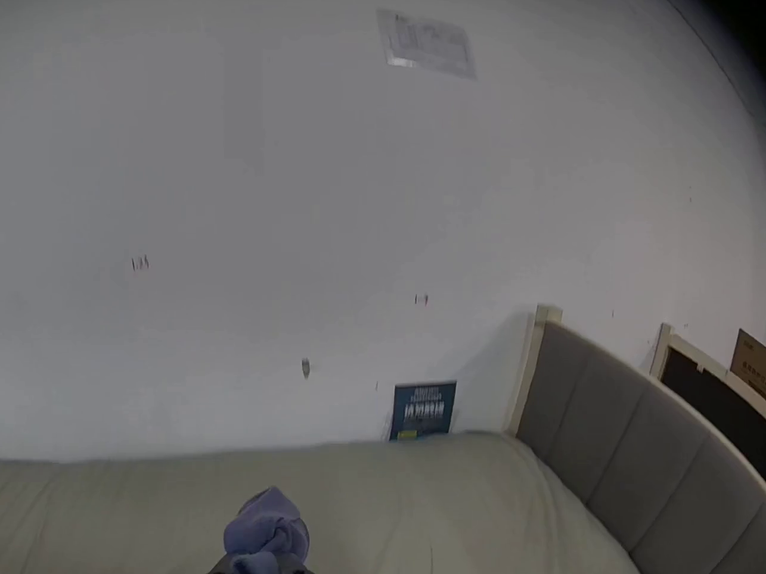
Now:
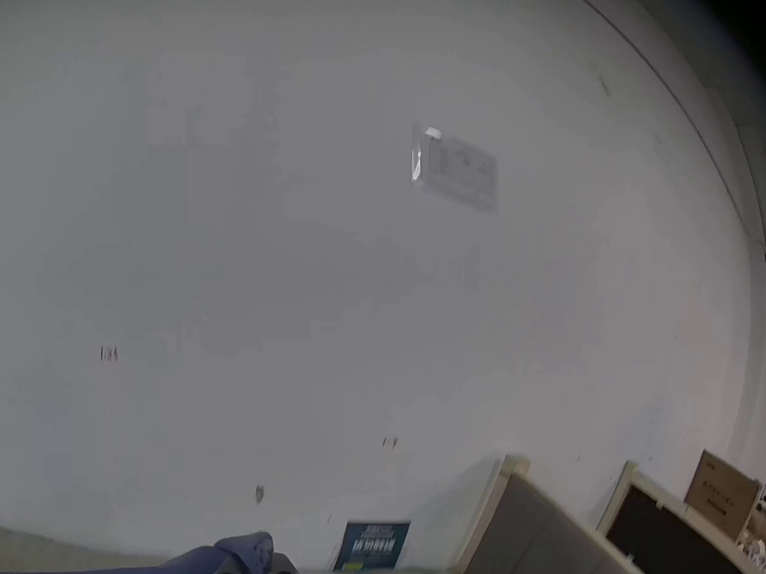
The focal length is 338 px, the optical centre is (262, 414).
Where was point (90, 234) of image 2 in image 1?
[98, 164]
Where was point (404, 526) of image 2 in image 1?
[450, 386]
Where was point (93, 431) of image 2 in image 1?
[137, 339]
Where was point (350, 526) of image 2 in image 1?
[398, 390]
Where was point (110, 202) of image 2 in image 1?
[110, 133]
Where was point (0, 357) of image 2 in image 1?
[36, 298]
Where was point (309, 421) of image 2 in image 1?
[339, 288]
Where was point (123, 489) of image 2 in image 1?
[175, 390]
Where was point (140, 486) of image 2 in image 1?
[191, 382]
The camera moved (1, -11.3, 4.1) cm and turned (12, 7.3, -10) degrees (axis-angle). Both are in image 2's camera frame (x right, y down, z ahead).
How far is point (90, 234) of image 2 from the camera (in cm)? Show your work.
Match in image 1: (98, 164)
Lens distortion: too large to triangulate
Estimated depth ~ 55.3 cm
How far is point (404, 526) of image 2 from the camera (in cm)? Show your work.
Match in image 1: (450, 386)
Lens distortion: too large to triangulate
Estimated depth ~ 79.6 cm
